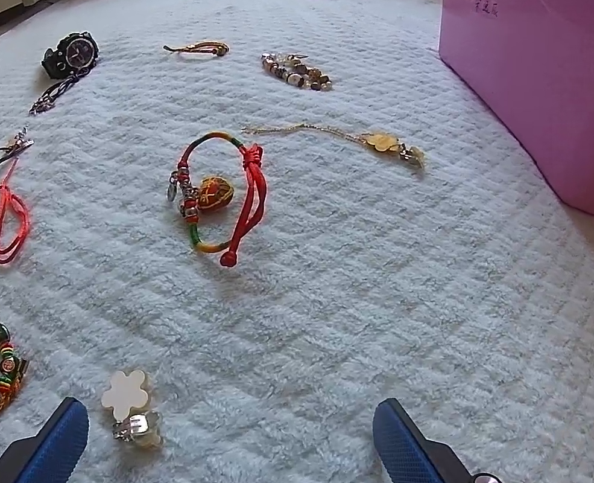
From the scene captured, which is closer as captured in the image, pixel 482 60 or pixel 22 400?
pixel 22 400

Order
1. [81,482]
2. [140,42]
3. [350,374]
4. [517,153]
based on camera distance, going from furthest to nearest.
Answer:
[140,42]
[517,153]
[350,374]
[81,482]

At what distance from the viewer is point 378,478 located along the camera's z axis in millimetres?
103

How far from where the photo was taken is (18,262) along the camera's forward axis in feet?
0.496

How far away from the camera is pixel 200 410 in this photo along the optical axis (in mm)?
115

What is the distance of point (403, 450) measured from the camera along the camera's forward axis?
3.52 inches

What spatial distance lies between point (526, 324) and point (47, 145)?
0.320 metres

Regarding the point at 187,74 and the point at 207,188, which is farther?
the point at 187,74

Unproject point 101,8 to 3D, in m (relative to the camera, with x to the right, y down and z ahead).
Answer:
(-0.382, -0.536, 0.611)

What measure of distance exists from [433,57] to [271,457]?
0.465 metres

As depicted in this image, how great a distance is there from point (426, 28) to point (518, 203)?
1.555 ft

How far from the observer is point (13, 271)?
5.81 inches

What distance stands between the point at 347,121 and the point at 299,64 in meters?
0.105

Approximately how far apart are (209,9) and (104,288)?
53.6 cm

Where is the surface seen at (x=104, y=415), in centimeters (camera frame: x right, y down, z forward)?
(-6.8, 6.1, 10.9)

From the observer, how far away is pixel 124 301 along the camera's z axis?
0.141m

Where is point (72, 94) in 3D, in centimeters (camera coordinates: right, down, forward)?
(-20.2, -15.2, 28.8)

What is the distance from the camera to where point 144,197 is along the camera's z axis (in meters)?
0.186

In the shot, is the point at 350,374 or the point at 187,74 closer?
the point at 350,374

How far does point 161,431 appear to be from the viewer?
10.7 cm

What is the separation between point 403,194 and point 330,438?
0.455 ft

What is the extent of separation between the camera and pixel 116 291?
0.144 meters

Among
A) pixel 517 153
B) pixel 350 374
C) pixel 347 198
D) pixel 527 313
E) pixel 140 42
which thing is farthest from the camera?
pixel 140 42
